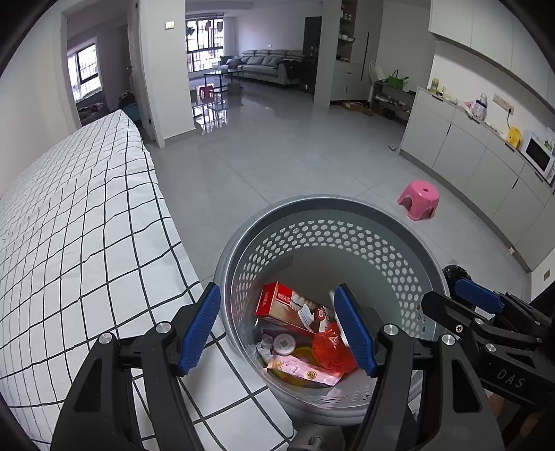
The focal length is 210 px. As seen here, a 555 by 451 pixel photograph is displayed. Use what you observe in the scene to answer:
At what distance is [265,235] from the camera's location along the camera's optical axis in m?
0.260

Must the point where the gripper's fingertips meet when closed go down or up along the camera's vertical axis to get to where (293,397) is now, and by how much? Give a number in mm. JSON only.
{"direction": "down", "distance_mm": 87}

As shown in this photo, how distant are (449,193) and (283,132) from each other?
1.860 metres

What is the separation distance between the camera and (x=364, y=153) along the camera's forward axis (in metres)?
1.895

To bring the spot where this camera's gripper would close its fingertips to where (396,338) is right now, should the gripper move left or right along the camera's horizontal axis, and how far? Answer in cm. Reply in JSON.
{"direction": "right", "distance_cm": 4.6}

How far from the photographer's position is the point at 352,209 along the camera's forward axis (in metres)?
0.279

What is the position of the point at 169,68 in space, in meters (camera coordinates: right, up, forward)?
(-1.004, 1.530, 1.355)

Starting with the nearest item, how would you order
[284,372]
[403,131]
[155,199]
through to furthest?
[155,199], [284,372], [403,131]

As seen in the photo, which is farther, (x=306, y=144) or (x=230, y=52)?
(x=230, y=52)

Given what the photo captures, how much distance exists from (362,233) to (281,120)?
248.3 centimetres

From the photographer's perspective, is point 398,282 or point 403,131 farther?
point 403,131

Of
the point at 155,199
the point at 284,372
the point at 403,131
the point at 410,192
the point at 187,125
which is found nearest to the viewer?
the point at 155,199

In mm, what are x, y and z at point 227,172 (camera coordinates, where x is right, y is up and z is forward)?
(-385, 458, 1558)

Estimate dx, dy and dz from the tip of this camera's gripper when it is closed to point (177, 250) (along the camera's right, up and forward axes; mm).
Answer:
(-90, 18, 47)

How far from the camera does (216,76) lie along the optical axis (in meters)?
4.241

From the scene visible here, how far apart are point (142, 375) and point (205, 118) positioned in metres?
2.955

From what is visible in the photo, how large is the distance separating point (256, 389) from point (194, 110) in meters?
3.509

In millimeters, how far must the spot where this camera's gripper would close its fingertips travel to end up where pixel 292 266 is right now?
219

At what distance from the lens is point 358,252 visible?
318 mm

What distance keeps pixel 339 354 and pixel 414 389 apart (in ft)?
0.527

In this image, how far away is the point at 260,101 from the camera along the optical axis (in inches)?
116.84

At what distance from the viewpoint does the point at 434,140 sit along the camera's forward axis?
152.3cm

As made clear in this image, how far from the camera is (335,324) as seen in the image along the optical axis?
30.2 centimetres

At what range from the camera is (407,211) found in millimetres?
1369

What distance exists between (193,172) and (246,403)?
1698 millimetres

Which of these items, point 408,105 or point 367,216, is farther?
point 408,105

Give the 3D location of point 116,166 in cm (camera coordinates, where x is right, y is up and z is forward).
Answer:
(-27.8, 11.5, 27.9)
